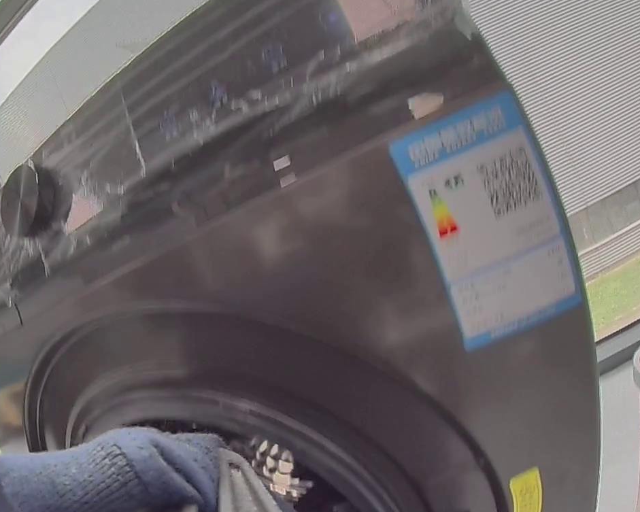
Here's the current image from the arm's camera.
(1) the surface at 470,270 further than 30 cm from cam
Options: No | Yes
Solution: No
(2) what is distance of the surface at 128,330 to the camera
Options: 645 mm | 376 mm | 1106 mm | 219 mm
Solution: 219 mm
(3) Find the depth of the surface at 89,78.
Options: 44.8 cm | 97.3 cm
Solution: 97.3 cm
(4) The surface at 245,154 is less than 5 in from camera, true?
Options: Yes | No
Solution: No
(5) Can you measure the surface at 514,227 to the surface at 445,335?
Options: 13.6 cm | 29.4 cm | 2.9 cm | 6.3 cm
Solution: 6.3 cm
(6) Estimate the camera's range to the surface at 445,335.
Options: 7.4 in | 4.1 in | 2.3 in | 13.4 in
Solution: 7.4 in
